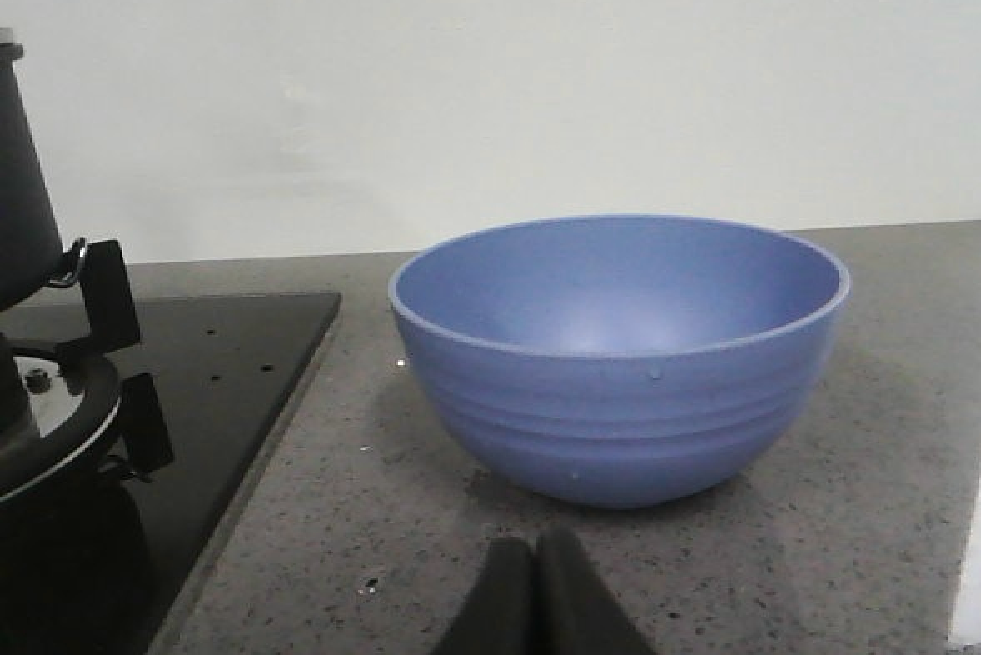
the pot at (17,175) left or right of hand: left
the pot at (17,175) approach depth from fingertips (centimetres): 20.2
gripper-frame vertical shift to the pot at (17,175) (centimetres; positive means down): -3.4
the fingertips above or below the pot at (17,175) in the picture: below
